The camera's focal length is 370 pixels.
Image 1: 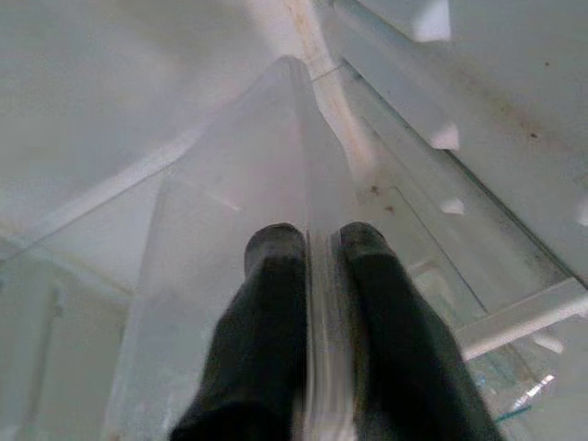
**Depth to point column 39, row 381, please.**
approximately 32.7 centimetres

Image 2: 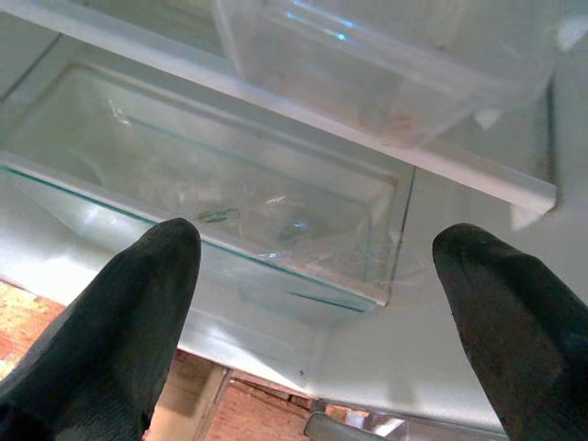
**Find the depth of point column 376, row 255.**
approximately 31.0 centimetres

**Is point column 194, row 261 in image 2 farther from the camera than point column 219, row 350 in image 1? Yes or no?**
yes

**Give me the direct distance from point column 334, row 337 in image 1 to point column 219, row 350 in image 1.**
approximately 2.1 centimetres

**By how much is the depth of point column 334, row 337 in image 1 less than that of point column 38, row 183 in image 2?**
23.9 centimetres

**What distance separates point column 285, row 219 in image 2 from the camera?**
approximately 36.4 centimetres

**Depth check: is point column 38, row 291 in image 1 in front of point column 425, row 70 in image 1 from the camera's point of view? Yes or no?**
no

